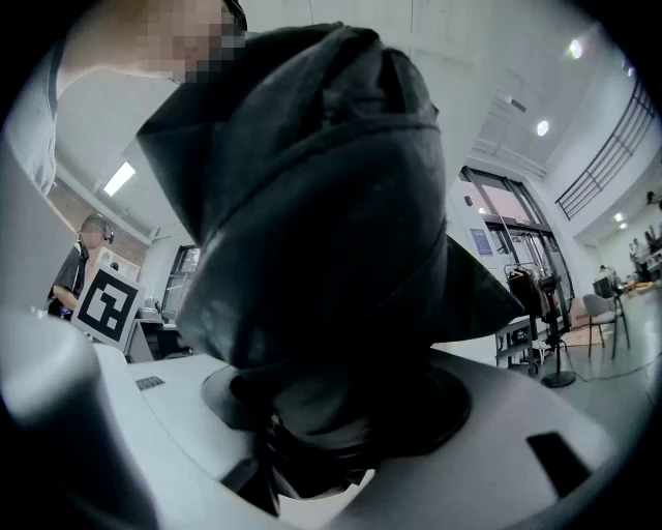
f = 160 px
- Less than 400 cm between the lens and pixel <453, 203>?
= yes
